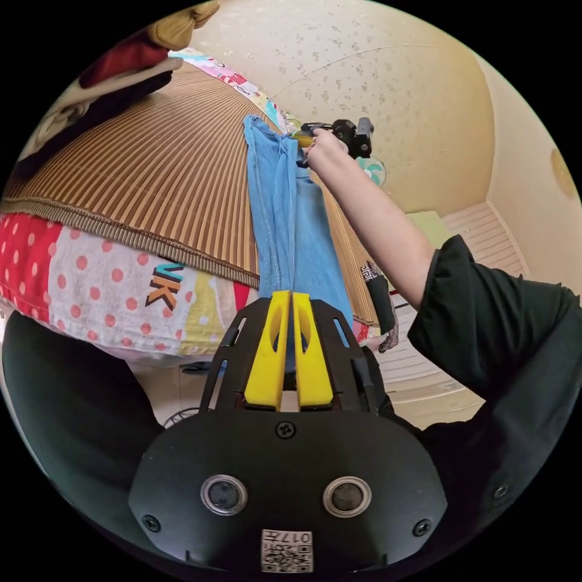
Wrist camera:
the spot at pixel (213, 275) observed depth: 15.0 cm
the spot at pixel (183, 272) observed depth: 12.6 cm
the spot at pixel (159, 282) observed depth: 11.1 cm
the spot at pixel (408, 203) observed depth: 180.8 cm
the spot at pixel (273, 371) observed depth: 7.2 cm
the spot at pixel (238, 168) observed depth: 22.5 cm
